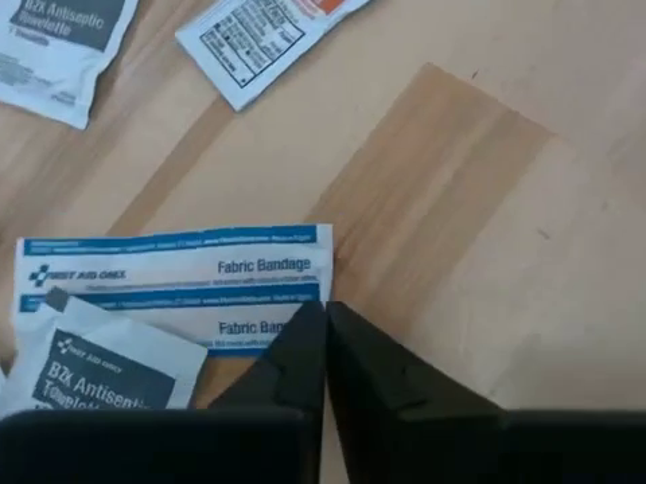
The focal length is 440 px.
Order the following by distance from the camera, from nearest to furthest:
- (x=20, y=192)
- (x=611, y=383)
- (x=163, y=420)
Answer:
1. (x=163, y=420)
2. (x=611, y=383)
3. (x=20, y=192)

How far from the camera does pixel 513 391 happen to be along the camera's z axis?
0.099 m

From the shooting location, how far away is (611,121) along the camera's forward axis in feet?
0.353

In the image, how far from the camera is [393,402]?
0.201 feet

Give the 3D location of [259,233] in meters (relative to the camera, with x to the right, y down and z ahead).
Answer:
(-0.016, -0.002, 0.110)

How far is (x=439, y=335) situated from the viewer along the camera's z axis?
0.103 meters

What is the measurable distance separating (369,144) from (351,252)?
0.028 metres

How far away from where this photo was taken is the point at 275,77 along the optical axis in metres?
0.118

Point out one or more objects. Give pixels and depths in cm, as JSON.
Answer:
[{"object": "towelette packet", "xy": [108, 377], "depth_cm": 10.7}]

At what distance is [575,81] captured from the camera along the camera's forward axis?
11.0 centimetres

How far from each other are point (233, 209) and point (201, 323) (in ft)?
0.100

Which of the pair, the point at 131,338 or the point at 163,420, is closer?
the point at 163,420

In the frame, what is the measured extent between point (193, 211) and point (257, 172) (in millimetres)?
20

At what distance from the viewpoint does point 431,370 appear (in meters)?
0.071

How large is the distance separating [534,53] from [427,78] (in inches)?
1.03

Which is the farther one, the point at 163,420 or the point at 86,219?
the point at 86,219

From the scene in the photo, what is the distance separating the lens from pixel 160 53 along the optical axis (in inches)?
4.86

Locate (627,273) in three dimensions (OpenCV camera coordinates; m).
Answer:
(0.067, 0.007, 0.101)
